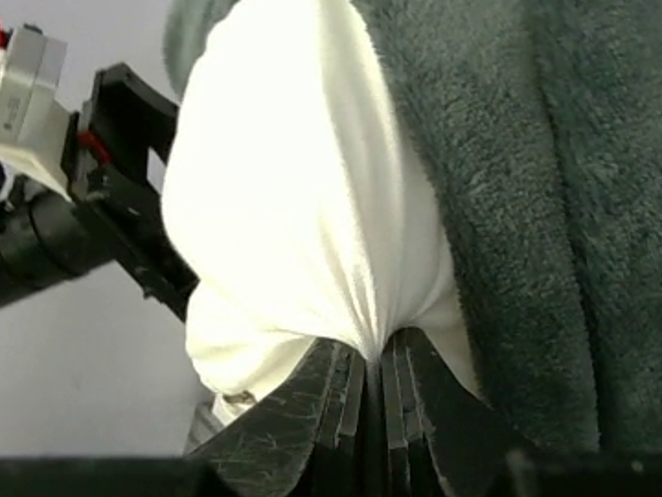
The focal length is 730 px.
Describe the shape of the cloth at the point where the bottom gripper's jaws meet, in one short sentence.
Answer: It is pinched to a narrow point, with folds fanning out above it.
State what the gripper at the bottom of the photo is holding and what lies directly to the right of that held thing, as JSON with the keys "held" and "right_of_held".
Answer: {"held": "white fabric", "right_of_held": "dark grey-green fuzzy fabric"}
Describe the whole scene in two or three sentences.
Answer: A gripper at the bottom of the view pinches a piece of white fabric, gathering it into folds. A dark, fuzzy grey-green fabric fills the right side. On the left, a black and light-coloured robot arm or gripper is seen against a plain grey background.
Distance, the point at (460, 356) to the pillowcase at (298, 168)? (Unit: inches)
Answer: roughly 1.7 inches
